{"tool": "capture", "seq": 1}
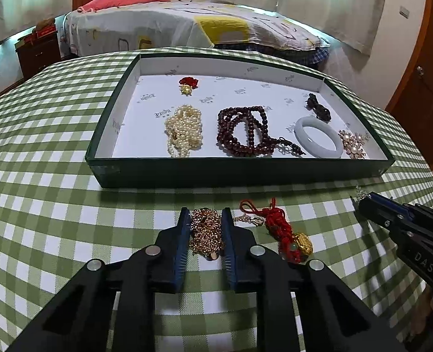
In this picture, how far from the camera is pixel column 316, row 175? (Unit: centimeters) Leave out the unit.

15.7

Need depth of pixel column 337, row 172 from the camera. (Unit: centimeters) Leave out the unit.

16.2

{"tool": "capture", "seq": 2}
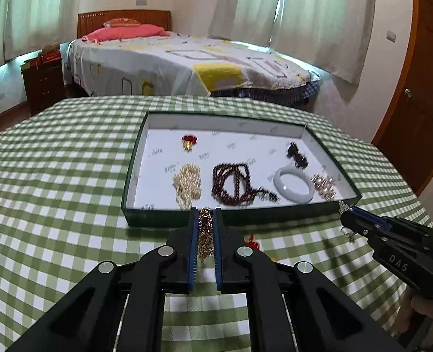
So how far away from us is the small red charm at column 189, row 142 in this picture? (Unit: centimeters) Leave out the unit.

31.1

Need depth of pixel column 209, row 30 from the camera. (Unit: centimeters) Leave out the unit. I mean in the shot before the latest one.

40.7

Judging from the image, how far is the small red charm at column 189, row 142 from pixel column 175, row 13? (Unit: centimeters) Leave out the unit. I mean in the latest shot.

287.1

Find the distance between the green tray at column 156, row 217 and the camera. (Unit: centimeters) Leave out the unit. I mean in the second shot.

17.9

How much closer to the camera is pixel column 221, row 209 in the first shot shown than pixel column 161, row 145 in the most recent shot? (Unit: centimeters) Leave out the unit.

16.1

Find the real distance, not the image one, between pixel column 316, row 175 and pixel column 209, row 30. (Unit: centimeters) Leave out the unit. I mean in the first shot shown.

47.1

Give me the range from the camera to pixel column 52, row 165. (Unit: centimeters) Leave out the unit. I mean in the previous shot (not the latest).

13.4

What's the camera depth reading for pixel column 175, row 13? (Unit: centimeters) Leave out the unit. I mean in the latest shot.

198.8

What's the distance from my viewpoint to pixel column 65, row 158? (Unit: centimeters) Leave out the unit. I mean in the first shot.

14.2

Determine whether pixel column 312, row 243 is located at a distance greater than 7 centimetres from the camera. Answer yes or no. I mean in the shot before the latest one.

yes

